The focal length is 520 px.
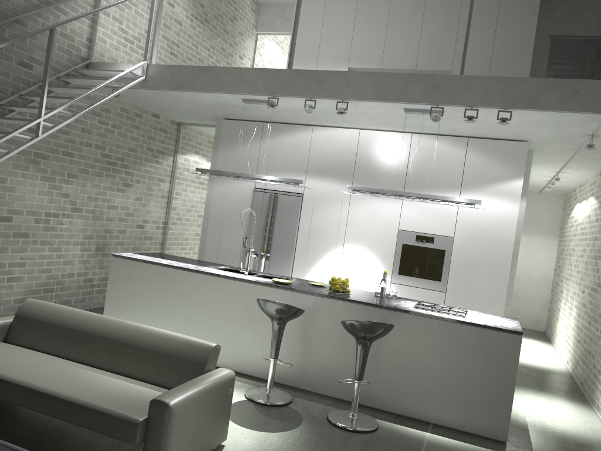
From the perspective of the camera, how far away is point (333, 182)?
7.09m

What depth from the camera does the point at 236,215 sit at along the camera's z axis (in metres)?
7.58

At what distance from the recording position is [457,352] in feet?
15.3

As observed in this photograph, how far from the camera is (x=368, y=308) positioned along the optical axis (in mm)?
4943

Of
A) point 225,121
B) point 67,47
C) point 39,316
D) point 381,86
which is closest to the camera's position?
point 39,316

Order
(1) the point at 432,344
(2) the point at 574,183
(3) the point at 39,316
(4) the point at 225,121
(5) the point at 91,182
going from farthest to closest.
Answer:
(2) the point at 574,183 > (4) the point at 225,121 > (5) the point at 91,182 > (1) the point at 432,344 > (3) the point at 39,316

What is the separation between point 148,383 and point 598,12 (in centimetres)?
913

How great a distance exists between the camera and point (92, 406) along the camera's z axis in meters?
3.08

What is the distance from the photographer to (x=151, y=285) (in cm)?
579

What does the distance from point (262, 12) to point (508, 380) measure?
8.93 metres

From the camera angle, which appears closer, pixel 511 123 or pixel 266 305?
pixel 266 305

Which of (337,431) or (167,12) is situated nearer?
(337,431)

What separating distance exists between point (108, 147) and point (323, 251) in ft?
10.9

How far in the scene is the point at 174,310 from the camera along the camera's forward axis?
568cm

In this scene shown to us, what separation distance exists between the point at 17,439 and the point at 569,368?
743 cm

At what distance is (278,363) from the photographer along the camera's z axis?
16.4ft

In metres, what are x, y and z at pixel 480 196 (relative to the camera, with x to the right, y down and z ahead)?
(2.23, -0.36, 6.44)

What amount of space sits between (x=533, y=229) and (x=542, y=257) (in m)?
0.62

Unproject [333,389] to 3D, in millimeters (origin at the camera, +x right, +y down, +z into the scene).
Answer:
(315, 1586, 5032)

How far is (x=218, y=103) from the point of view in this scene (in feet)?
22.0

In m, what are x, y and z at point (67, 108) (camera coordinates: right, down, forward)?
(-2.91, -1.45, 6.49)

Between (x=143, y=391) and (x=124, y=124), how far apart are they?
199 inches
